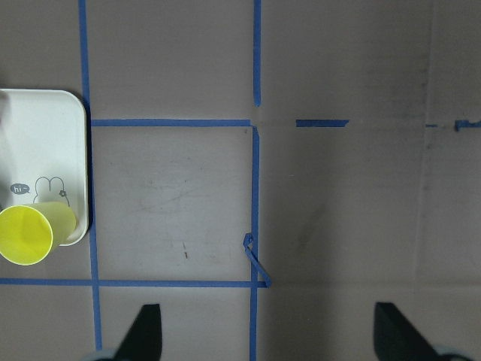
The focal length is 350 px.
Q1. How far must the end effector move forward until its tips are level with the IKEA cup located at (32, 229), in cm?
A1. 31.9 centimetres

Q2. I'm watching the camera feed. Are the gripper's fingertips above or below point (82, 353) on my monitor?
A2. above

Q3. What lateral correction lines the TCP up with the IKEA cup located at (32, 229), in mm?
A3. 304 millimetres to the left

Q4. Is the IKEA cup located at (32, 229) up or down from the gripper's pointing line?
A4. down

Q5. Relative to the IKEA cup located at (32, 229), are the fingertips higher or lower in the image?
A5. lower

